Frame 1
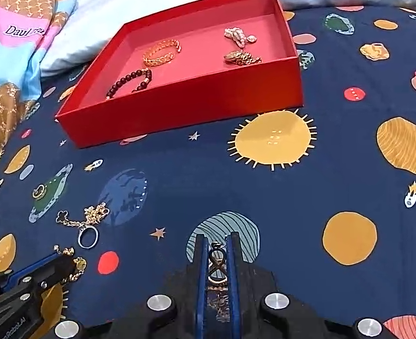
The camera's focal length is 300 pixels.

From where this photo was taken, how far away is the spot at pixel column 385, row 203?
Roughly 0.166 m.

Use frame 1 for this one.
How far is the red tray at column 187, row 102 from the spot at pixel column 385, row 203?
Roughly 0.175 m.

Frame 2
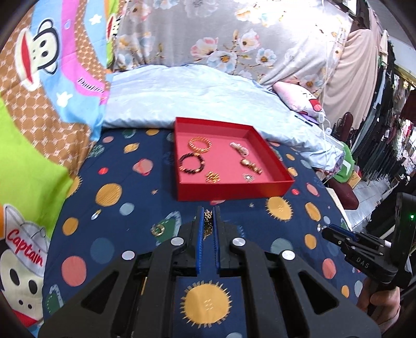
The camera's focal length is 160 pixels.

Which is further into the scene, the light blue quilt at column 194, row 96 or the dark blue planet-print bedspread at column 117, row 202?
The light blue quilt.

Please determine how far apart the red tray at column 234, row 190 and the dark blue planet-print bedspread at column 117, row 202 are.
Roughly 0.206 m.

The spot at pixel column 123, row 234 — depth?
Roughly 0.200 m.

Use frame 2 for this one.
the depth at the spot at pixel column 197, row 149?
Roughly 0.384 m.

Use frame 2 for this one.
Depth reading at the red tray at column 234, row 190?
Roughly 0.279 m.

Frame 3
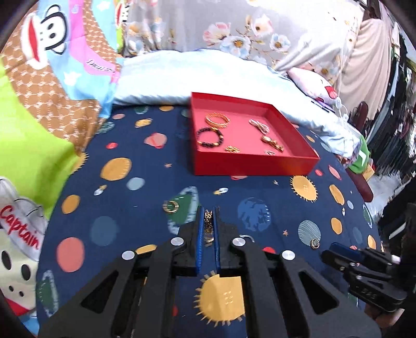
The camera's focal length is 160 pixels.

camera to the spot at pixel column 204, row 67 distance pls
Roughly 0.685 m.

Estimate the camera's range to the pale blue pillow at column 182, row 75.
Roughly 0.502 m.

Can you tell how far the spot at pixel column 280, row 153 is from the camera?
Roughly 0.329 m.

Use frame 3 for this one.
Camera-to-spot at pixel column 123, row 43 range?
Roughly 0.612 m.

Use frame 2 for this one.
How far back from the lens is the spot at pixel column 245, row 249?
Roughly 0.066 m.

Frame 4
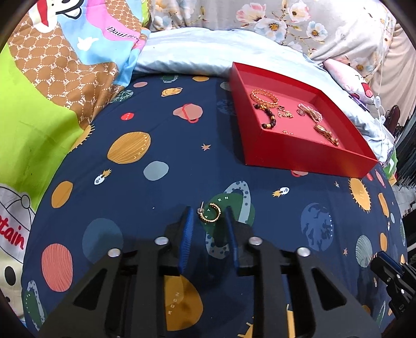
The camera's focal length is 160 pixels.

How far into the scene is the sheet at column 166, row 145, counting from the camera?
Roughly 0.170 m.

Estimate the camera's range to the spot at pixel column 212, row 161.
Roughly 0.163 m.

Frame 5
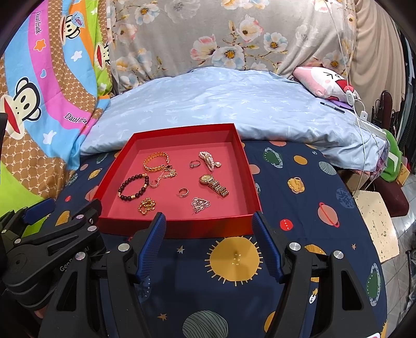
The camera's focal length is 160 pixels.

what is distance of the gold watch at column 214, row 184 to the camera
Roughly 0.259 m.

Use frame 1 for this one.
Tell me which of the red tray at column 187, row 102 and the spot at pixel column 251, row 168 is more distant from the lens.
The red tray at column 187, row 102.

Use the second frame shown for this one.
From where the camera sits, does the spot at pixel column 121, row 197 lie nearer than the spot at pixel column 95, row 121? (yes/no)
Yes.

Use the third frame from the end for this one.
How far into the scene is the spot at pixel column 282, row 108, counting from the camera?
Roughly 0.461 m.

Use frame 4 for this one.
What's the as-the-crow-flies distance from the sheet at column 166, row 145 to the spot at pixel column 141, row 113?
Roughly 0.083 m.

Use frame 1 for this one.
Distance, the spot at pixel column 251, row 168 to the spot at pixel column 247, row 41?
Roughly 0.210 m.

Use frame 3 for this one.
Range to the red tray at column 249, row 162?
Roughly 0.238 m.

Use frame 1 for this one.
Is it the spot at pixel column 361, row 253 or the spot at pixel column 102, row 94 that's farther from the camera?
The spot at pixel column 102, row 94.

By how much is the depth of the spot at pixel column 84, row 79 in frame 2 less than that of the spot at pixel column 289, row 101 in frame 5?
0.188 m.

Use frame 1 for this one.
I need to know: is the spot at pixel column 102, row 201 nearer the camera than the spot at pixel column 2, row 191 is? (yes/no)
Yes.

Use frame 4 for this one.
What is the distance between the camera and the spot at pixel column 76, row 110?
Roughly 0.158 m.

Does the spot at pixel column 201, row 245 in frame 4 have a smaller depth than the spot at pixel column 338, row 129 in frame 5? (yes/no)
Yes.

